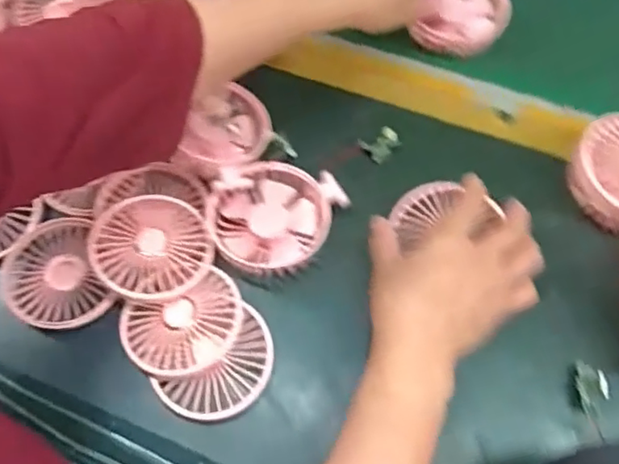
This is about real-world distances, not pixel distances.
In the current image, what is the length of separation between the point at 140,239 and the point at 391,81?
25.7cm

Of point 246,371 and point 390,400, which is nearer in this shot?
point 390,400

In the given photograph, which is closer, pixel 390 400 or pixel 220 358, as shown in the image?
pixel 390 400

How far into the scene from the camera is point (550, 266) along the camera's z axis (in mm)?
484

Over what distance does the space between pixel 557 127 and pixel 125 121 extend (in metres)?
0.355

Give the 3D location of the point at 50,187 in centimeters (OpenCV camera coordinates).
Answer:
(-16.5, -2.8, 36.8)

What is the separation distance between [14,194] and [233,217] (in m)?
0.162

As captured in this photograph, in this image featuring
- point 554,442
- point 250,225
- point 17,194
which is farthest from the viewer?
point 250,225

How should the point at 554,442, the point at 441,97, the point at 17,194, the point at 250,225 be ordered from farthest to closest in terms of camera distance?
the point at 441,97 → the point at 250,225 → the point at 554,442 → the point at 17,194

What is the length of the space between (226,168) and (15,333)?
281 mm

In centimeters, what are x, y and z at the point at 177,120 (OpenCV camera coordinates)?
(-8.8, -7.4, 38.9)

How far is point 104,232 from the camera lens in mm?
431

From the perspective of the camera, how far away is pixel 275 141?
49.0 cm

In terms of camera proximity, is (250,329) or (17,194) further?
(250,329)

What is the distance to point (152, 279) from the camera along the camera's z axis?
1.465 feet

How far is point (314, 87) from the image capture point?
0.530 metres

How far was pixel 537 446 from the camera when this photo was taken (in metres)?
0.403

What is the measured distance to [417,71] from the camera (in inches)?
20.33

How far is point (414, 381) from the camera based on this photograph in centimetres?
35.6

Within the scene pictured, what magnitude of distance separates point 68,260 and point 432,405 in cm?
28.9

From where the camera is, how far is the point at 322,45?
20.82 inches

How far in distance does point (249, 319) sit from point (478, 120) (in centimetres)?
26.1

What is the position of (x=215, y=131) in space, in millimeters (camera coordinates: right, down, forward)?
(-76, -81, 469)
